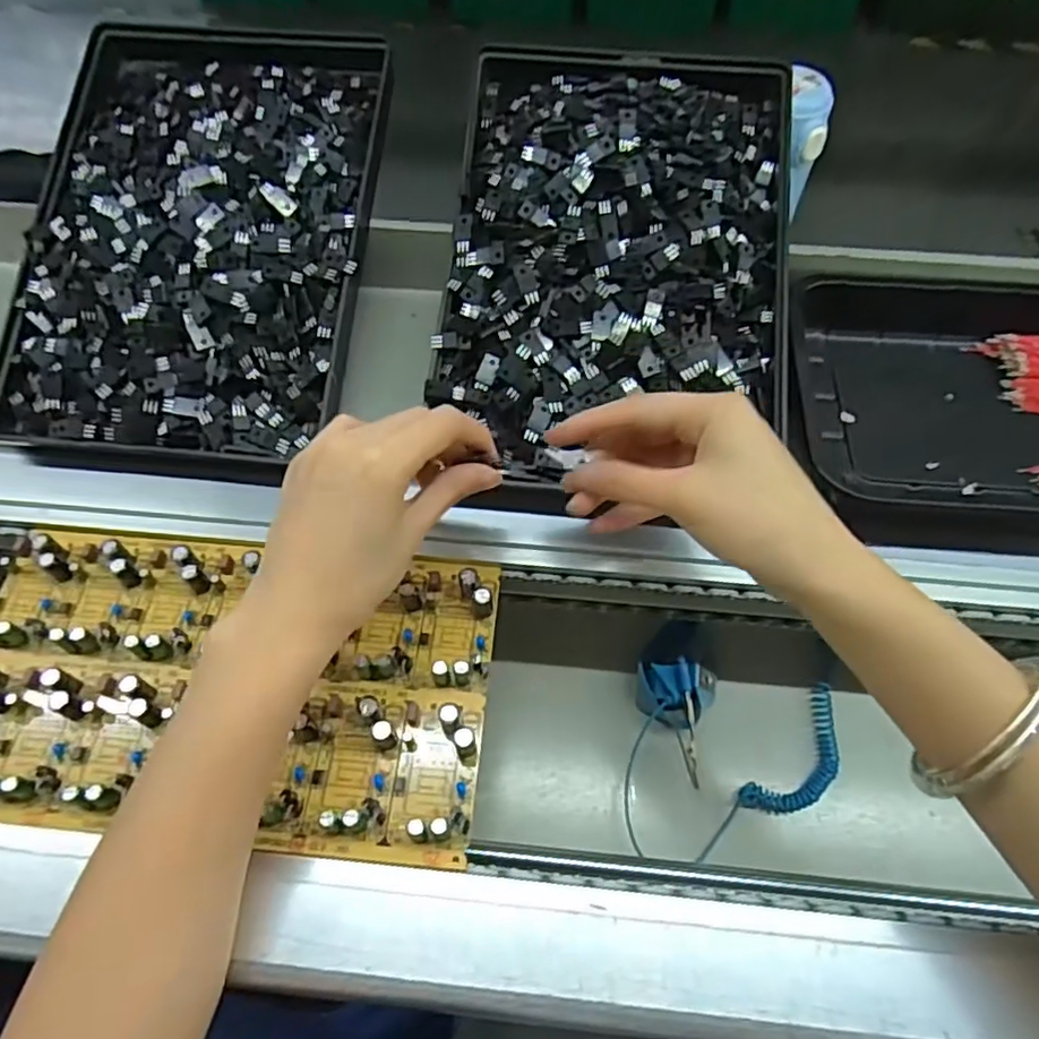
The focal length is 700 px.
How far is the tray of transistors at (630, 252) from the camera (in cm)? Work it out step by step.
Edge pixels: (552, 48), (552, 513)
Physical size ≈ 26.4 cm
Size in pixels = 513 − 48 = 465 px
Distance from the camera = focal length × physical size ÷ size in pixels = 700 × 26.4 ÷ 465 = 39.7 cm
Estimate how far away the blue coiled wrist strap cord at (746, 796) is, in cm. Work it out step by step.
Edge pixels: (696, 650), (696, 864)
Physical size ≈ 12.7 cm
Size in pixels = 864 − 650 = 214 px
Distance from the camera = focal length × physical size ÷ size in pixels = 700 × 12.7 ÷ 214 = 41.5 cm
